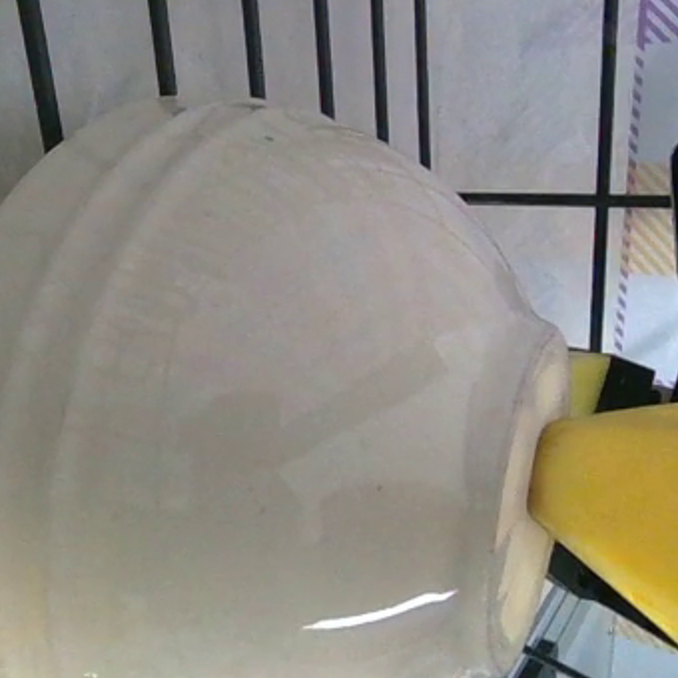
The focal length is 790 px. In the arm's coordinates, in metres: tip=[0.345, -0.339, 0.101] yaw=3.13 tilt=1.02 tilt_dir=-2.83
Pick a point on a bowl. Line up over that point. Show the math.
Bowl: pixel (230, 455)
Where the gripper would land: (306, 612)
Gap right in the picture ≈ -0.008 m
Gap up in the picture ≈ 0.022 m
Picture right, in the arm's axes = (cos(yaw), sin(yaw)) = (cos(3.13), sin(3.13)) = (-1.000, 0.012)
Picture up, in the arm's axes = (-sin(yaw), cos(yaw)) = (-0.012, -1.000)
Move = gap right × picture right + gap up × picture up = -0.008 × (-1.000, 0.012) + 0.022 × (-0.012, -1.000) = (0.008, -0.022) m
New position = tip + move = (0.345, -0.339) + (0.008, -0.022) = (0.353, -0.361) m
Length of the move = √(0.008² + (-0.022)²) = 0.023 m
Lined up to begin with (within 0.02 m)? 0.023 ≥ 0.02, so no
